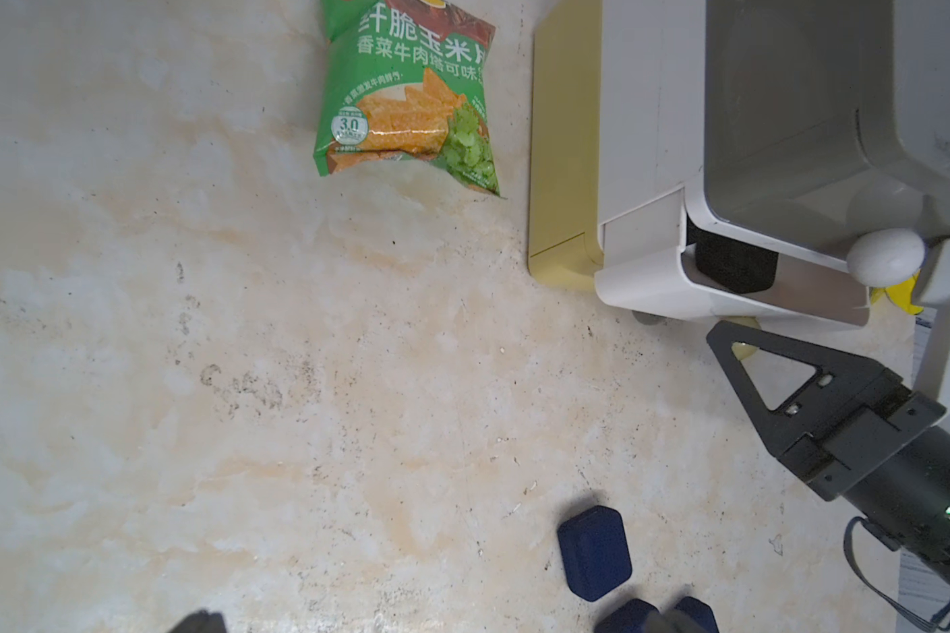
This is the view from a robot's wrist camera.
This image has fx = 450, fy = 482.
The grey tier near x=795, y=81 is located 0.256 m from the end effector's fingertips.
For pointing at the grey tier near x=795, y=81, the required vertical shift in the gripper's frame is up.
